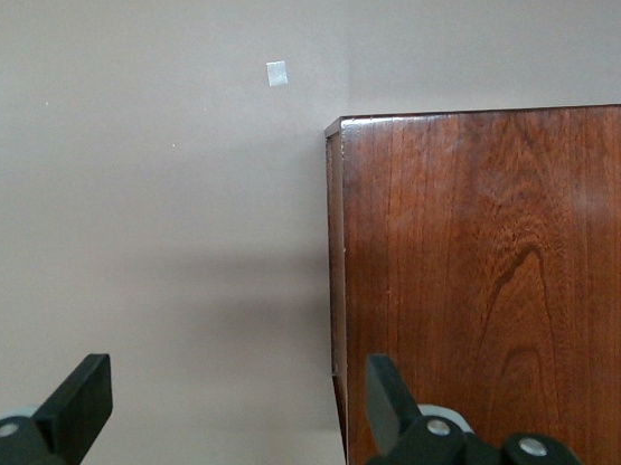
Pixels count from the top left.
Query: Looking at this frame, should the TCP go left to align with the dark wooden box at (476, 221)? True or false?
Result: False
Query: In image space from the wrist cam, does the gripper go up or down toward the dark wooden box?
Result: Up
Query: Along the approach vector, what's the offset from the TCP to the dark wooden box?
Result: 20.3cm
